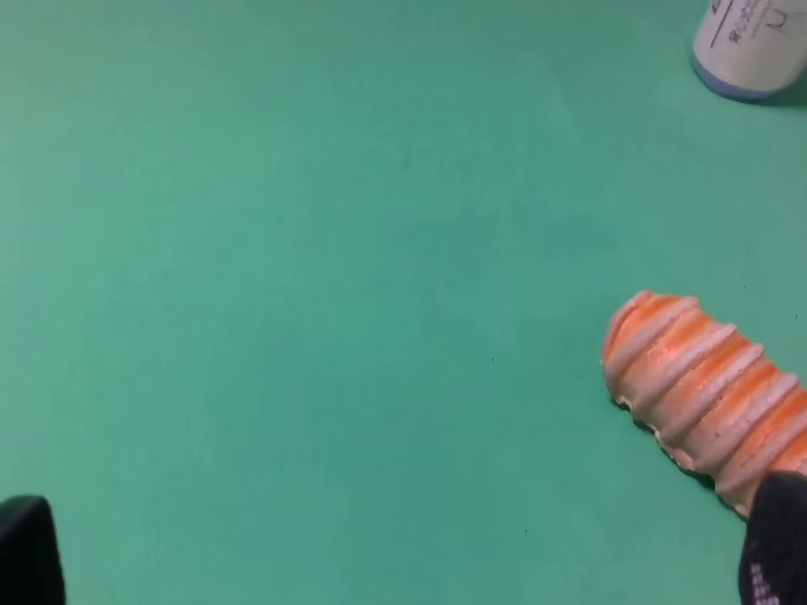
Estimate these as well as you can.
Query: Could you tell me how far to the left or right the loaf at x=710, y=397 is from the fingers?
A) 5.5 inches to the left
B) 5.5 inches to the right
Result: B
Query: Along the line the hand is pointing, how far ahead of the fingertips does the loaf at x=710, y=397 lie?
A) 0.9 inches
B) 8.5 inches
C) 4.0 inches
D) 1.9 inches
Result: B
